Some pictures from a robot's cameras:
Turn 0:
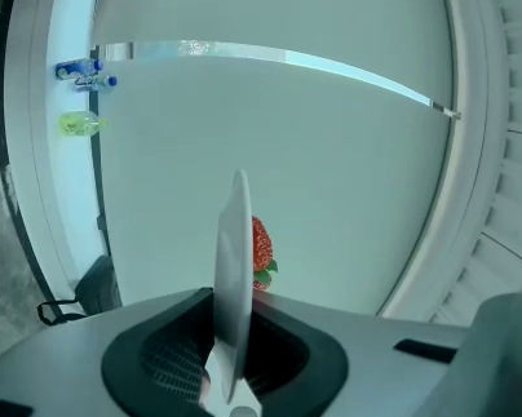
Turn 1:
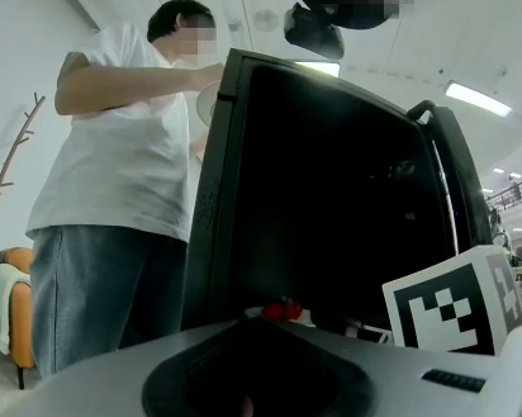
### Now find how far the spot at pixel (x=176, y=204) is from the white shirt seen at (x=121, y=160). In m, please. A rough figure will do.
0.13m

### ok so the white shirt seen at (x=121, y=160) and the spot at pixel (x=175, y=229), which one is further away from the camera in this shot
The spot at pixel (x=175, y=229)

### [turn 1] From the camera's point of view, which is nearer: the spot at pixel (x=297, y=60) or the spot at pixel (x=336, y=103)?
The spot at pixel (x=336, y=103)

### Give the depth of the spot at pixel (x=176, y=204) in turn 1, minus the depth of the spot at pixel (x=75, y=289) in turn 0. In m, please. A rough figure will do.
-0.31m

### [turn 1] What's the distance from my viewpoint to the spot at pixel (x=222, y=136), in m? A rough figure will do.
0.17m

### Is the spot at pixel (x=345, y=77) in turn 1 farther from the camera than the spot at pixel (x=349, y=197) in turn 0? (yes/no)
Yes

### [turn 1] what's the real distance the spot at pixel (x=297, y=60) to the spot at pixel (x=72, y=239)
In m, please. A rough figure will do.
1.99m

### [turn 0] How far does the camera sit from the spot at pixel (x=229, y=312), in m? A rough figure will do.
0.09m

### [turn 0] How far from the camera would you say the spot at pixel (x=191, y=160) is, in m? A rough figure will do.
0.78m

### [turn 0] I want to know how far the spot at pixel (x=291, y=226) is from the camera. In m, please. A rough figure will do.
1.03m

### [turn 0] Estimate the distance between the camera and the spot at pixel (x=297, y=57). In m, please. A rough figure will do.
0.71m

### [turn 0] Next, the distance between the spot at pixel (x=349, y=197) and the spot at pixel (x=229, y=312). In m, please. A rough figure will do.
1.08m

